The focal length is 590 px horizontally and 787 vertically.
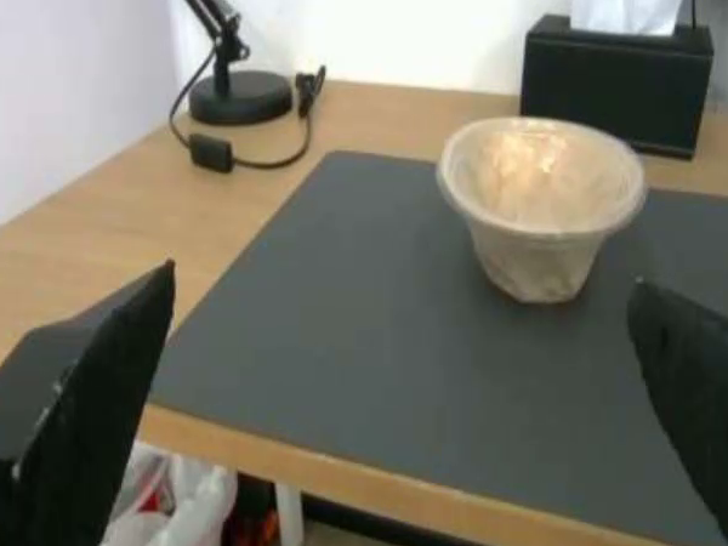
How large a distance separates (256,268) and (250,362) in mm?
105

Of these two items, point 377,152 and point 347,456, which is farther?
point 377,152

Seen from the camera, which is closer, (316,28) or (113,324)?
(113,324)

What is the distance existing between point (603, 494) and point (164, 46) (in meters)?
1.000

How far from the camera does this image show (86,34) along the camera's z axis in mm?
990

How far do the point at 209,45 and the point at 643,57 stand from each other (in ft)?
2.329

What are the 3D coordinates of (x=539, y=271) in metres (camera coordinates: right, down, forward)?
(0.124, -0.001, 0.420)

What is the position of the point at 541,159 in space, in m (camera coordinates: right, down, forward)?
(0.158, -0.075, 0.532)

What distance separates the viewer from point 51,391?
86 millimetres

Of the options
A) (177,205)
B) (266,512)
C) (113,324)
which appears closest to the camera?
(113,324)

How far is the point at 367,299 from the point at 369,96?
0.474m

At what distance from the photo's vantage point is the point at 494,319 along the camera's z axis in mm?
442

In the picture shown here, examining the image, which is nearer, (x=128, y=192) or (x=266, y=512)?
(x=128, y=192)

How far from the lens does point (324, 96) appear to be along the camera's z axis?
895mm

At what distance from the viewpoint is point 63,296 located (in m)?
0.487

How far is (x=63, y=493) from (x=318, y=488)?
0.288 meters

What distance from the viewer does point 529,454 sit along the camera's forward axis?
34.3 cm

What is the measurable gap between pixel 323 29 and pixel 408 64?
14.7cm

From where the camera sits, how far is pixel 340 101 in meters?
0.882

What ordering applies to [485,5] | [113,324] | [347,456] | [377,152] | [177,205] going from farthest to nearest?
[485,5], [377,152], [177,205], [347,456], [113,324]

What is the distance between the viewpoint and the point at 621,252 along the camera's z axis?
510 mm

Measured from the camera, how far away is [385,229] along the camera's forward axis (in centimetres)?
55.4

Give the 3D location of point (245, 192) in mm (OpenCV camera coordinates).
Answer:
(-127, -64, 630)
